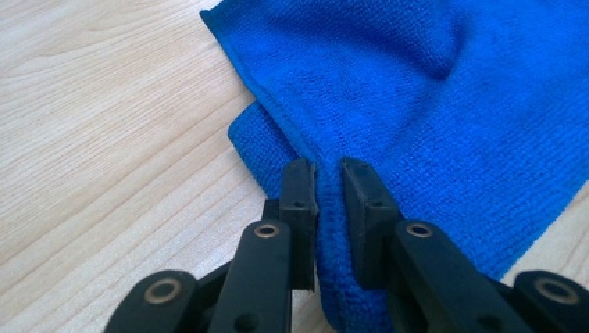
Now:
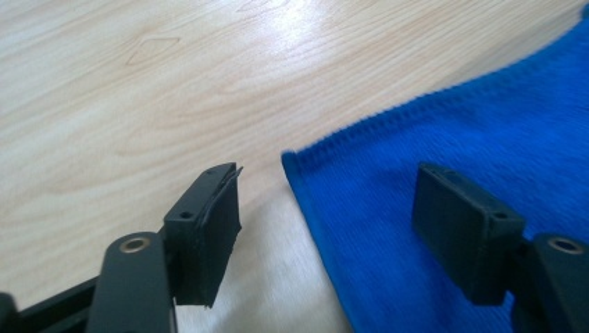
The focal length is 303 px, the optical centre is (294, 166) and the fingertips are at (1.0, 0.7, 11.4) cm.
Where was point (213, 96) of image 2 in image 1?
out of view
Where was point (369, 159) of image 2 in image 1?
[265, 9]
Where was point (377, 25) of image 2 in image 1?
out of view
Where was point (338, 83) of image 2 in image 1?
out of view
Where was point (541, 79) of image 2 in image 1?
out of view
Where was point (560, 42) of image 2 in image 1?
out of view
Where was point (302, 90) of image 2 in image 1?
out of view
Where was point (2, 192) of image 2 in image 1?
[4, 57]
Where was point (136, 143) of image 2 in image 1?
[105, 23]
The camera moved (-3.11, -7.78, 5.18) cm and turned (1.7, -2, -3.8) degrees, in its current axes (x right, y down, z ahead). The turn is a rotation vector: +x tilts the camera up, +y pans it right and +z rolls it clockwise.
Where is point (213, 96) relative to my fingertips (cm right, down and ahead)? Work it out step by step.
Same point in image 1: out of view, so can't triangulate
Depth by eye ≈ 14.5 cm
Right of the camera = (x − centre x) × depth ÷ focal length = (213 − 294) × 14.5 ÷ 303 = -3.9 cm
Down from the camera = (y − centre y) × depth ÷ focal length = (96 − 166) × 14.5 ÷ 303 = -3.3 cm
From the fingertips = (right, down, depth) − fingertips = (-3.9, -3.3, 14.5) − (1.0, 0.7, 11.4) = (-4.9, -4.0, 3.1) cm
Is that point where the fingertips would close? no
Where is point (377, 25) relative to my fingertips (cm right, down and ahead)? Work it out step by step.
Same point in image 1: out of view, so can't triangulate
Depth by eye ≈ 16.3 cm
Right of the camera = (x − centre x) × depth ÷ focal length = (377 − 294) × 16.3 ÷ 303 = 4.5 cm
Down from the camera = (y − centre y) × depth ÷ focal length = (25 − 166) × 16.3 ÷ 303 = -7.6 cm
From the fingertips = (right, down, depth) − fingertips = (4.5, -7.6, 16.3) − (1.0, 0.7, 11.4) = (3.5, -8.3, 4.9) cm
Is that point where the fingertips would close? no
